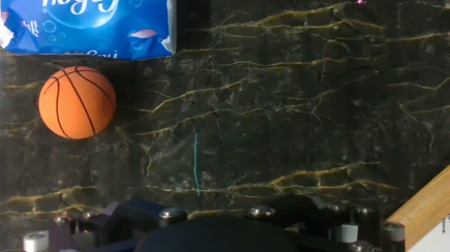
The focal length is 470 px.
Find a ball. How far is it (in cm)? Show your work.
Position in the image: (77, 96)
Opposite edges: (38, 102), (115, 102)
Size in pixels = 115 - 38 = 77 px
True size ~ 5.9 cm
Depth = focal length * true size / size in pixels = 470 * 5.9 / 77 = 36.0 cm
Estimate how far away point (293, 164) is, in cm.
42.4
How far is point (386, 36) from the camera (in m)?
0.42
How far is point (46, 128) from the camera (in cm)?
42.0
